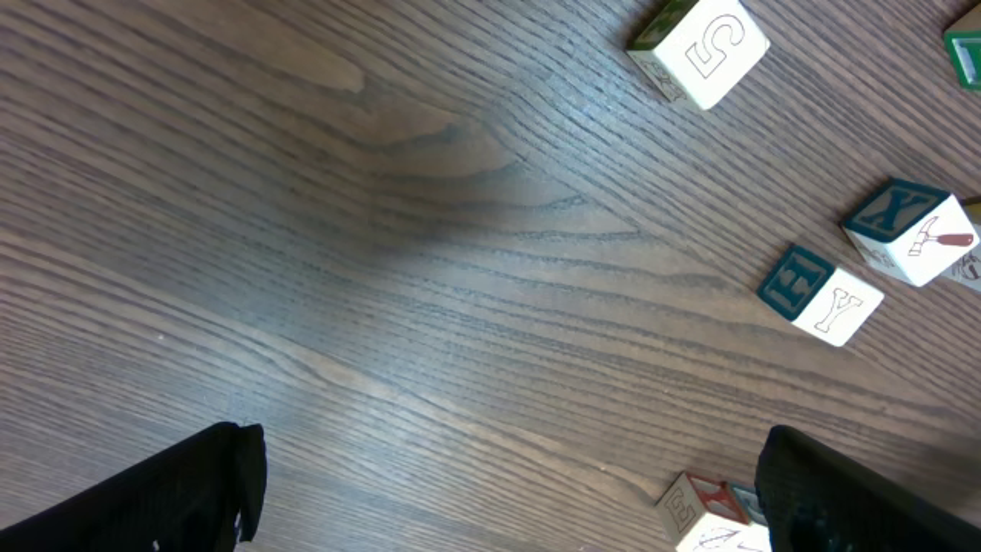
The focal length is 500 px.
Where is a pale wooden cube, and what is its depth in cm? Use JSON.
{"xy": [911, 232], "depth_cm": 20.3}
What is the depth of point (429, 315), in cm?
22.9
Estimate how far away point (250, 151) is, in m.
0.192
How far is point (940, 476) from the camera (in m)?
0.312
